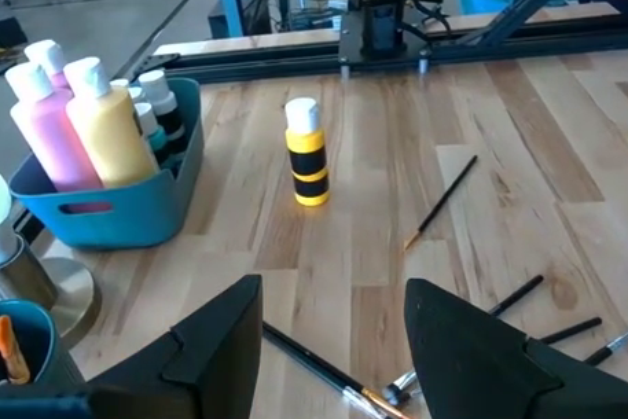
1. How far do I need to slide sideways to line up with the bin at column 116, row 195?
From here, 15.9cm left.
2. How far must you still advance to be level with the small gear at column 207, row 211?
I don't see any small gear in this image.
